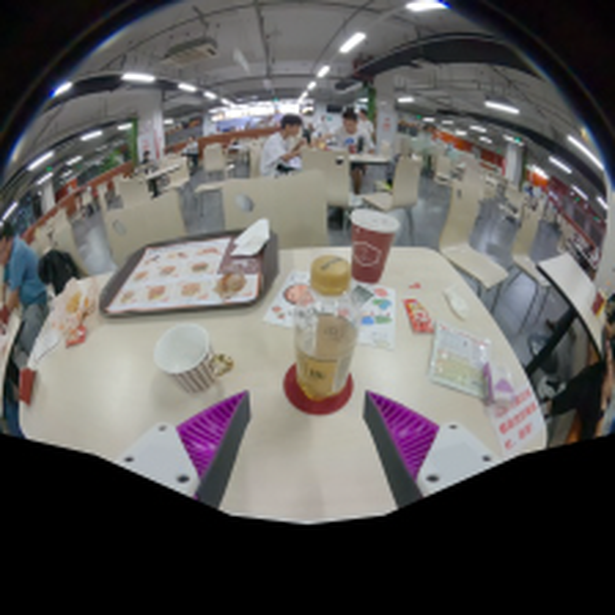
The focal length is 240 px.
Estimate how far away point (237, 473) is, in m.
0.211
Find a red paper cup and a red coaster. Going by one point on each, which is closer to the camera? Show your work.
Red paper cup: pixel (372, 245), depth ≈ 40.1 cm
Red coaster: pixel (322, 407), depth ≈ 27.8 cm
Compare the depths: 27.8 < 40.1
Closer to the camera: red coaster
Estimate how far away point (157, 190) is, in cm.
221.2
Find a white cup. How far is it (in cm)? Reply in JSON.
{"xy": [188, 352], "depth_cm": 31.2}
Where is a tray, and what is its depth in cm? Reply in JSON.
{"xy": [182, 275], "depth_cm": 46.6}
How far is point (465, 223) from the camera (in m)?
1.200
